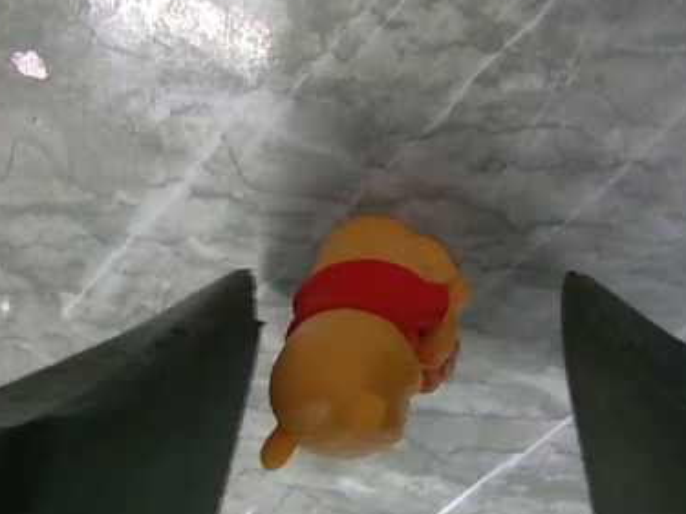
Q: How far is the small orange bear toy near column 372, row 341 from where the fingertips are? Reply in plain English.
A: The gap from the gripper tips to the small orange bear toy near column 372, row 341 is around 29 millimeters.
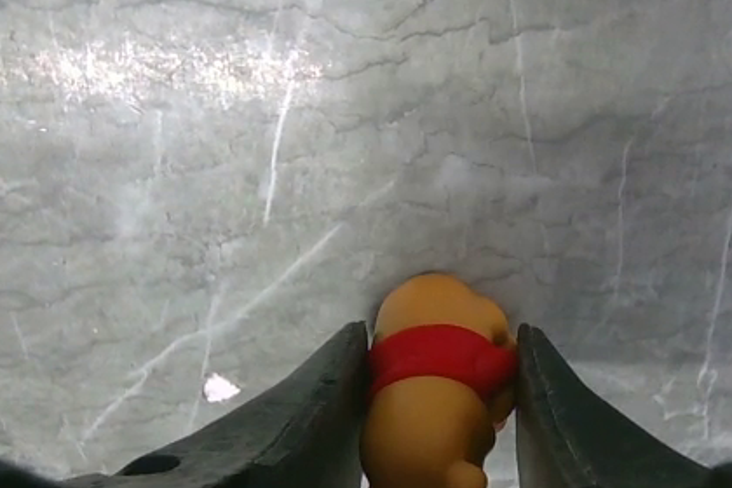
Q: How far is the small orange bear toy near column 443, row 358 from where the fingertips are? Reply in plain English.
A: The gap from the gripper tips to the small orange bear toy near column 443, row 358 is around 23 millimeters.
